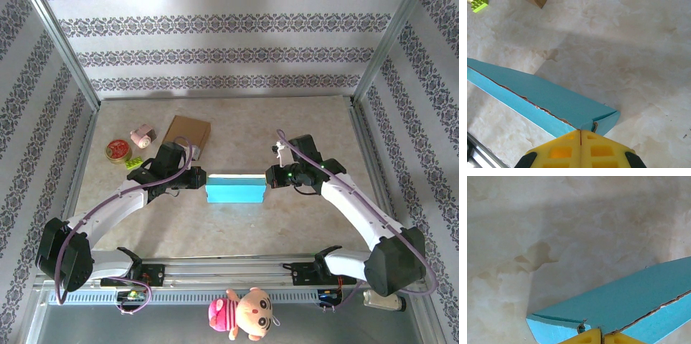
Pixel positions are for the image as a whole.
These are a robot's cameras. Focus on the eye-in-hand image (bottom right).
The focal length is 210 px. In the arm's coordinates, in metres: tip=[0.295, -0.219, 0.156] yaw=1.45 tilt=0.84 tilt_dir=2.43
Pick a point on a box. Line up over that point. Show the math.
Box: pixel (648, 294)
Going straight down, the gripper lands at: (556, 329)
Offset right in the image ≈ 0.054 m
Offset up in the image ≈ 0.025 m
Image right, in the arm's axes = (cos(yaw), sin(yaw)) = (cos(1.45), sin(1.45)) = (0.121, 0.993)
Image up, in the arm's axes = (-sin(yaw), cos(yaw)) = (-0.993, 0.121)
Move = offset right × image right + offset up × image up = 0.054 × (0.121, 0.993) + 0.025 × (-0.993, 0.121) = (-0.018, 0.057) m
Target = tip + move = (0.295, -0.219) + (-0.018, 0.057) = (0.277, -0.162) m
Length of the move = √((-0.018)² + 0.057²) = 0.060 m
Lined up before the move (within 0.02 m)? 0.060 ≥ 0.02, so no
